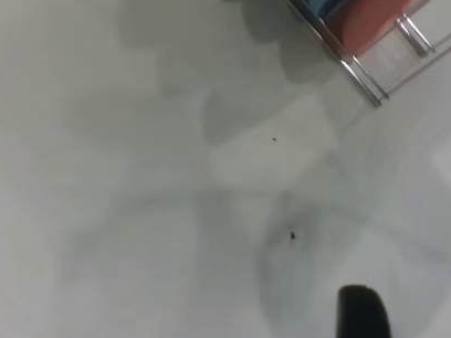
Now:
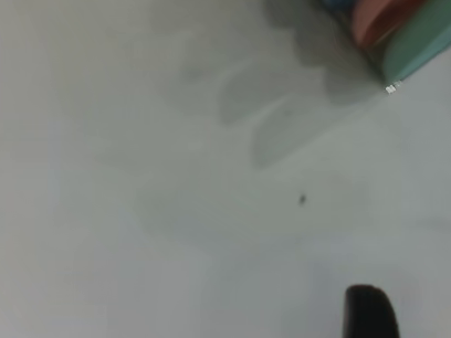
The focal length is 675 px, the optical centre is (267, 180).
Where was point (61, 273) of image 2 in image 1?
[28, 323]
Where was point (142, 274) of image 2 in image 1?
[122, 321]
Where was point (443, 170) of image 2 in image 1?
[433, 196]
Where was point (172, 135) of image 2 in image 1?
[153, 159]
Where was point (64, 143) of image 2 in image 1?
[30, 168]
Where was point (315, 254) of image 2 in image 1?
[310, 291]
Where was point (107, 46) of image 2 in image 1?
[77, 59]
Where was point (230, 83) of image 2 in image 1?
[213, 102]
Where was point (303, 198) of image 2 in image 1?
[295, 228]
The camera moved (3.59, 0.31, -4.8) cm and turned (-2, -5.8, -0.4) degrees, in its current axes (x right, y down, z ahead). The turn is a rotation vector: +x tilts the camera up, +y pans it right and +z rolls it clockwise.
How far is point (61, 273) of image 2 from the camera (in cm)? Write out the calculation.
Same point in image 1: (28, 323)
Lens distortion: small
Without the rotation = (28, 323) rotated by (2, 5.8, 0.4) degrees = (103, 293)
Shift in x = 103 - 61 = 42 px
Pixels from centre = 103 - 267 = -164 px
Depth = (focal length × move right - pixels from centre × move ahead) / shift = (675 × 3.59 - (-164) × (-4.8)) / 42 = (2423.25 - 787.2) / 42 = 1636.05 / 42 = 39.0 cm
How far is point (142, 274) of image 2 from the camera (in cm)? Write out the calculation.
Same point in image 1: (122, 321)
Lens distortion: small
Without the rotation = (122, 321) rotated by (2, 5.8, 0.4) degrees = (192, 294)
Shift in x = 192 - 142 = 50 px
Pixels from centre = 192 - 267 = -75 px
Depth = (focal length × move right - pixels from centre × move ahead) / shift = (675 × 3.59 - (-75) × (-4.8)) / 50 = (2423.25 - 360) / 50 = 2063.25 / 50 = 41.3 cm
